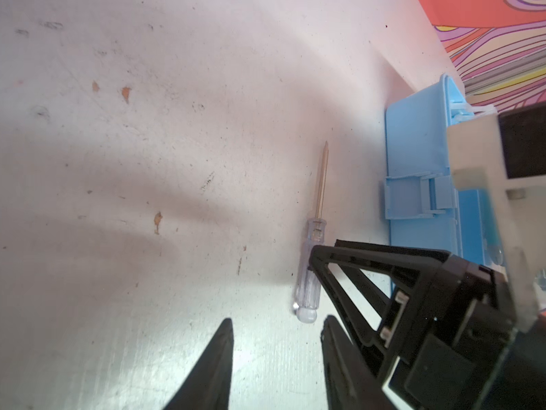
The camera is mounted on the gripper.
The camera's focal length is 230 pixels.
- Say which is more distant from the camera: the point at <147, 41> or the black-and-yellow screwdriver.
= Not visible.
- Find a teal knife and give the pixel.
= Teal knife not found.
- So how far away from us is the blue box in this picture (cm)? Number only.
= 27
